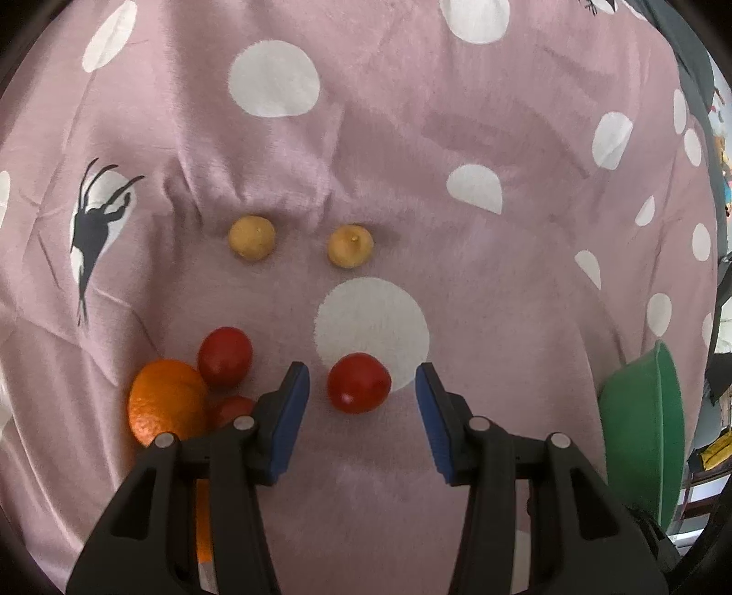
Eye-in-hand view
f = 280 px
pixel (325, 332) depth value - 15.1cm
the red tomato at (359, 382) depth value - 12.0cm
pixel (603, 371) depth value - 21.1cm
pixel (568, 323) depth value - 17.4cm
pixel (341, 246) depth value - 15.6cm
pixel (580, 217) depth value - 25.9cm
